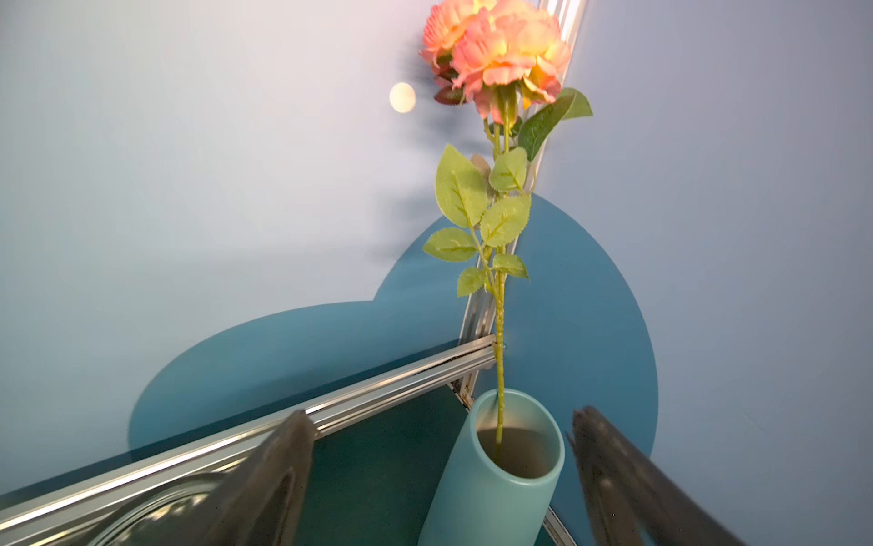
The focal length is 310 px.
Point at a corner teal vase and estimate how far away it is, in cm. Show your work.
Position in the image: (491, 501)
Edge pixels: (448, 460), (550, 499)
Span in the image = sqrt((550 - 448)**2 + (499 - 460)**2) = 109 px
Physical span ~ 7.8 cm
Distance from the camera = focal length * physical span / span in the image = 310 * 7.8 / 109 = 22.2 cm
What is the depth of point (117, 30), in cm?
18.7
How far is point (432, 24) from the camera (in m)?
0.231
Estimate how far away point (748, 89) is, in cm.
23.1
